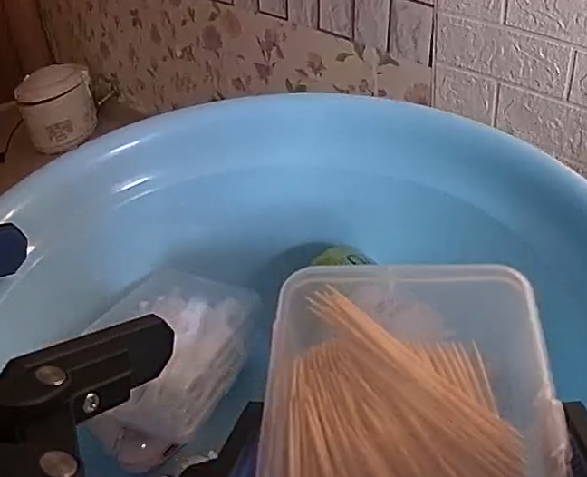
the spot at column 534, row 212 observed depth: 0.19 m
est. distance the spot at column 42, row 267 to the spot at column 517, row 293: 0.18 m
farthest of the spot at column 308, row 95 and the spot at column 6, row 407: The spot at column 308, row 95
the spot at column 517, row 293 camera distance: 0.12 m
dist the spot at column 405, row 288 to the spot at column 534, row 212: 0.09 m
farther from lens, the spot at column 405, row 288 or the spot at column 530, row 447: The spot at column 405, row 288
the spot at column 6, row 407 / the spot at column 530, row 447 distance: 0.11 m
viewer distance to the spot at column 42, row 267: 0.21 m
